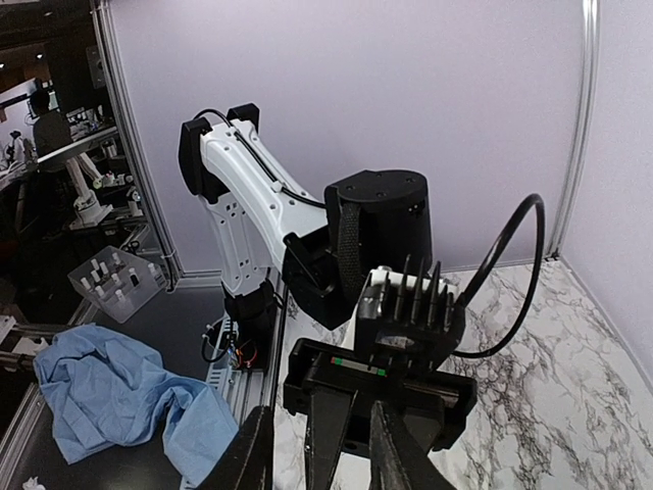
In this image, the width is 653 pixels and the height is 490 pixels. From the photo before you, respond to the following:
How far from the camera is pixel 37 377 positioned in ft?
1.94

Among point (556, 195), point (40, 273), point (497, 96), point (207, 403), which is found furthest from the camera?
point (40, 273)

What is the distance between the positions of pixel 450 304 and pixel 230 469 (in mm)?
79

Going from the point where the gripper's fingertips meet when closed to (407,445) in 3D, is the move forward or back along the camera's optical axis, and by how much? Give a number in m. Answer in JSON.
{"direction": "back", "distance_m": 0.025}

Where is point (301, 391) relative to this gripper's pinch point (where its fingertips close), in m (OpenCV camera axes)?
(-0.010, 0.028, 0.083)

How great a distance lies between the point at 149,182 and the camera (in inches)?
29.23

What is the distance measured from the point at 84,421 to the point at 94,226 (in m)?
0.90

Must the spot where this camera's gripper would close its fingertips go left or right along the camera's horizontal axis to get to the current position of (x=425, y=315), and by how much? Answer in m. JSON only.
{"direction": "right", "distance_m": 0.033}

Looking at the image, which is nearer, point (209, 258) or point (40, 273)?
point (209, 258)

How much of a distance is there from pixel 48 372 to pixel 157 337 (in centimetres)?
26.6

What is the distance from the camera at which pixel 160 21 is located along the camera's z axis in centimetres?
56.0

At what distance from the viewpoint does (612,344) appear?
0.52 meters

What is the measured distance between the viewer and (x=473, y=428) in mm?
462

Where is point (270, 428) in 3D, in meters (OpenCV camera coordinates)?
(-0.013, 0.052, 0.088)

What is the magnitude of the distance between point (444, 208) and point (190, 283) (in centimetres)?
64.8

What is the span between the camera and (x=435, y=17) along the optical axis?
1.846ft

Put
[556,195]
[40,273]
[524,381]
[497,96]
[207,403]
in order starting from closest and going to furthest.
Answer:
[207,403] < [524,381] < [497,96] < [556,195] < [40,273]

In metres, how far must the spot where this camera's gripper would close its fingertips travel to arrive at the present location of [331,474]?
0.06

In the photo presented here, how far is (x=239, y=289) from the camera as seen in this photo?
0.55m

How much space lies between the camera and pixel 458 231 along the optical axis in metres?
0.81

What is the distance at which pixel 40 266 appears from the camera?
98.01 inches

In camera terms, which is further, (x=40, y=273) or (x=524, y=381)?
(x=40, y=273)

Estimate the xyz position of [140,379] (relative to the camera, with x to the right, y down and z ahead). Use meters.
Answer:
(-0.307, 0.238, 0.527)

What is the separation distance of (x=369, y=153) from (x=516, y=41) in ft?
1.36

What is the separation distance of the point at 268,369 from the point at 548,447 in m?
0.50

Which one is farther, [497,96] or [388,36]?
[497,96]

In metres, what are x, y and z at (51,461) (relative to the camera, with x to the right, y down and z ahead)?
(-0.484, 0.401, 0.424)
